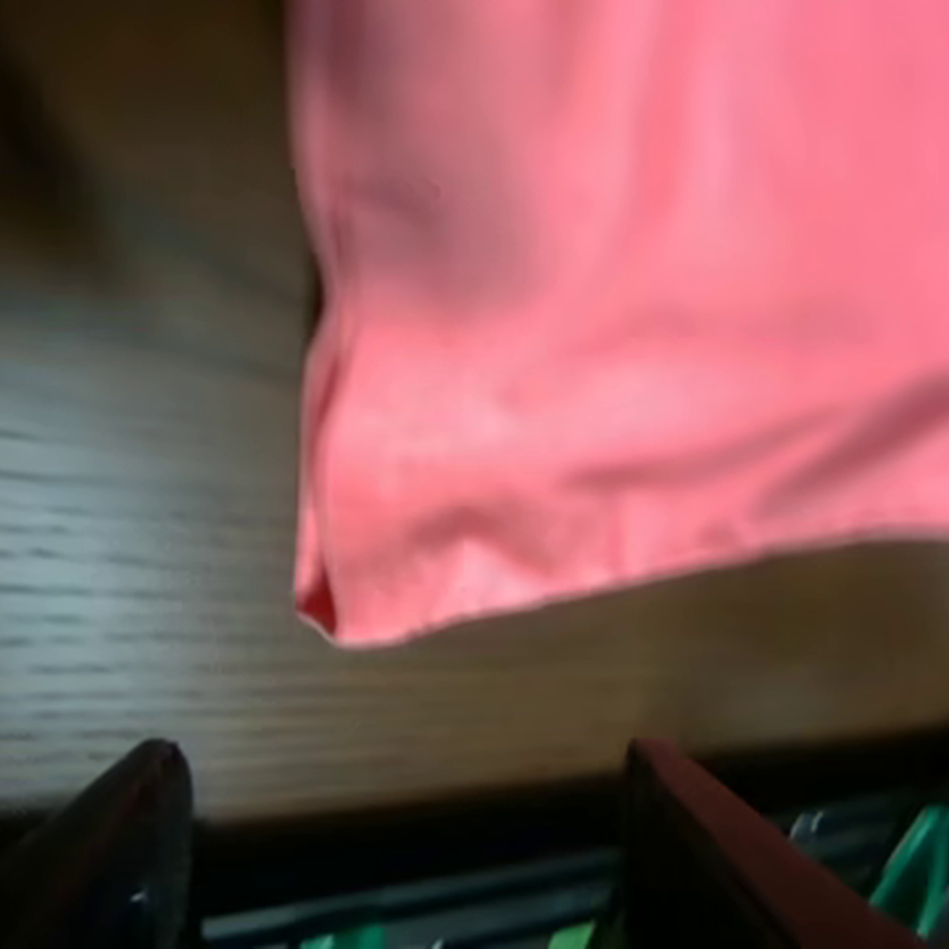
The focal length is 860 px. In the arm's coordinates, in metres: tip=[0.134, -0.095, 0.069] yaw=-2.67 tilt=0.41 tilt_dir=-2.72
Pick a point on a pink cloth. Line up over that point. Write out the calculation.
Pink cloth: pixel (776, 251)
Going straight down, the gripper lands at: (208, 467)
Error right in the image ≈ 0.128 m
Error up in the image ≈ 0.033 m
Image right, in the arm's axes = (cos(yaw), sin(yaw)) = (cos(-2.67), sin(-2.67)) = (-0.891, -0.454)
Image up, in the arm's axes = (-sin(yaw), cos(yaw)) = (0.454, -0.891)
Move = error right · image right + error up · image up = 0.128 · (-0.891, -0.454) + 0.033 · (0.454, -0.891) = (-0.099, -0.088) m
Target = tip + move = (0.134, -0.095) + (-0.099, -0.088) = (0.035, -0.183) m
Distance to move = √((-0.099)² + (-0.088)²) = 0.132 m
Lined up already (within 0.02 m)? 0.132 ≥ 0.02, so no
